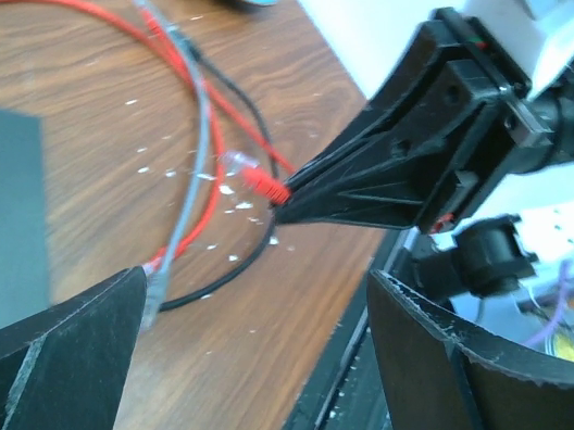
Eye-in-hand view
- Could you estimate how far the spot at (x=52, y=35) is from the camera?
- 33.8 cm
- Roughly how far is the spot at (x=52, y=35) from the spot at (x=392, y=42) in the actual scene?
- 57.2 cm
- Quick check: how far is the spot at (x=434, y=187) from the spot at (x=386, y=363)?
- 12.1 cm
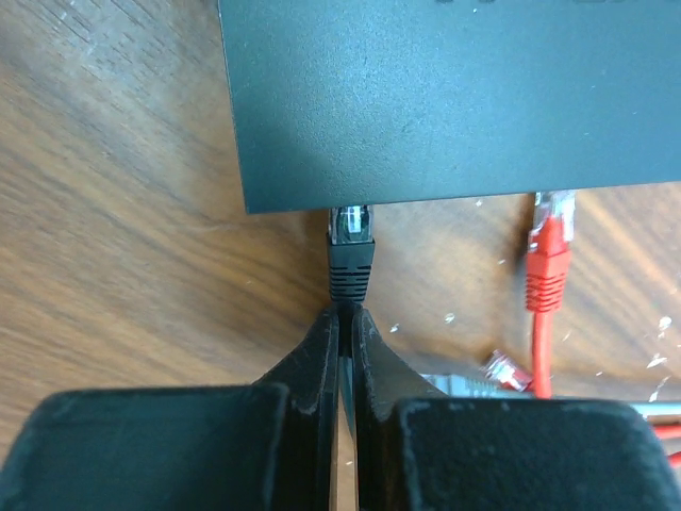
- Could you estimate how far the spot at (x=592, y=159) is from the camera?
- 11.1 cm
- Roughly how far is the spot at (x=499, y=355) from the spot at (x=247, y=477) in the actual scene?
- 16.0 cm
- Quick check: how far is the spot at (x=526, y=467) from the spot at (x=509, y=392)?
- 15.3 cm
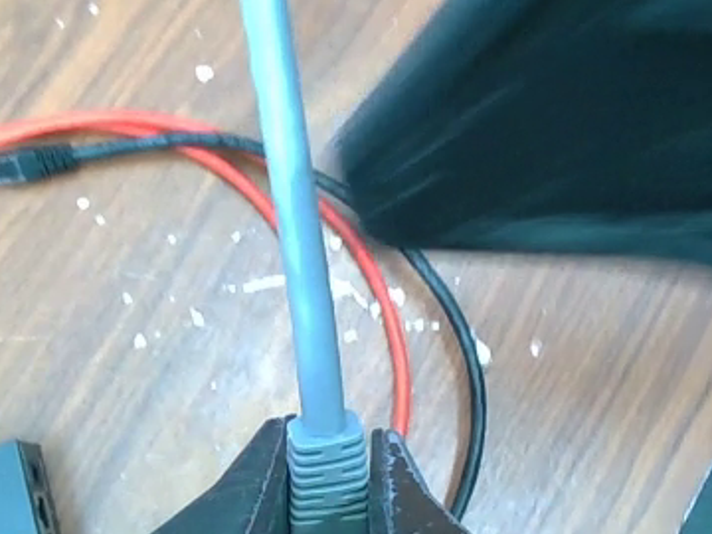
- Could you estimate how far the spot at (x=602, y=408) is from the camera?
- 32.6 cm
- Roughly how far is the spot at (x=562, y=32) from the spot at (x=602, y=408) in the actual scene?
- 28.9 cm
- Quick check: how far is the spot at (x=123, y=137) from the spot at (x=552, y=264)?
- 20.1 cm
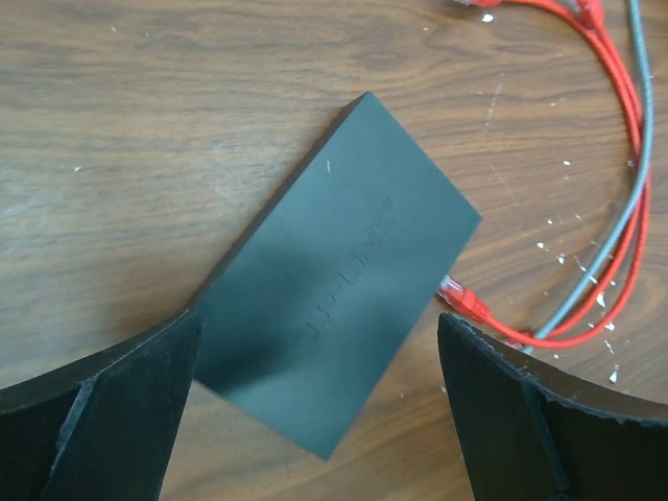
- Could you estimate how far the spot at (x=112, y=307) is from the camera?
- 18.0 cm
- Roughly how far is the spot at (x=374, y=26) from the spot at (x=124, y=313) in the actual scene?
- 20.2 cm
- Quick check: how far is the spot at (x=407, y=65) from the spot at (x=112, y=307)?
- 20.6 cm
